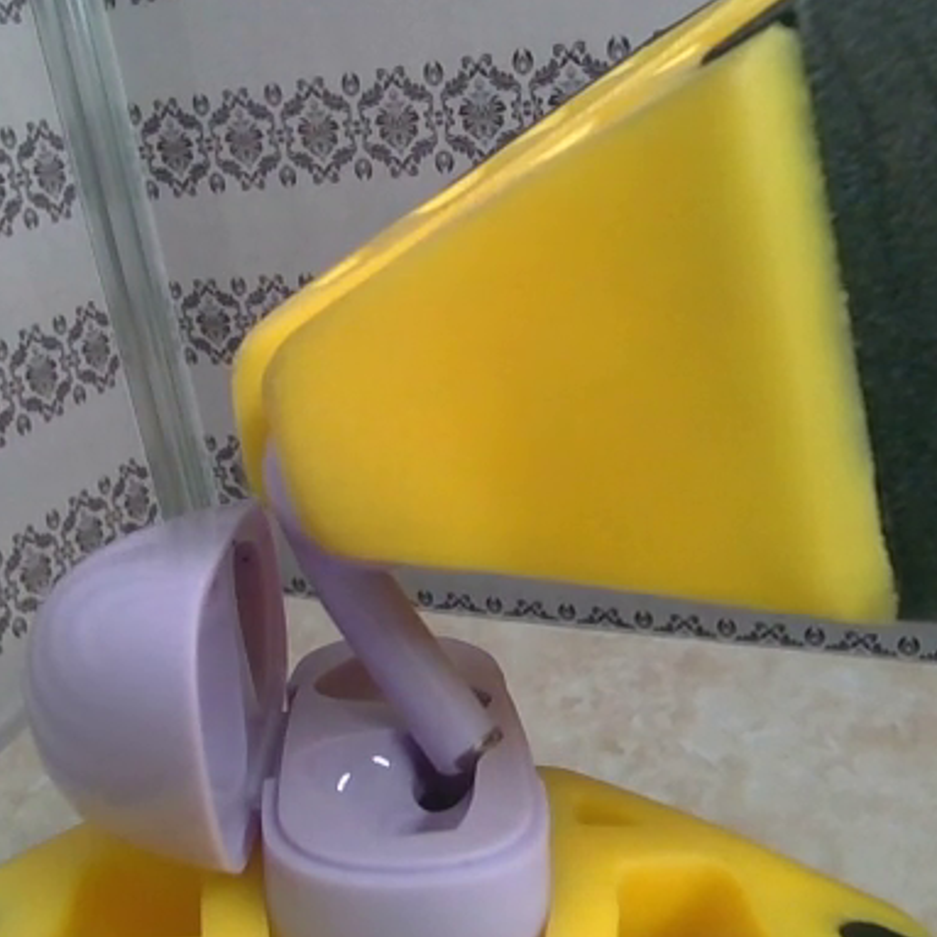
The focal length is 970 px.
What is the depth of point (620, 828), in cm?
8.2
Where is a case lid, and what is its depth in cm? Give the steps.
Pixel: (160, 642)
Edges: (156, 527), (156, 852)
Apparent span = 852 - 527 = 325 px
Physical span: about 2.5 cm
Depth = focal length * physical span / apparent span = 970 * 2.5 / 325 = 7.5 cm
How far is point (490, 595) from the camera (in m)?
0.765
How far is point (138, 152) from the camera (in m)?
0.725
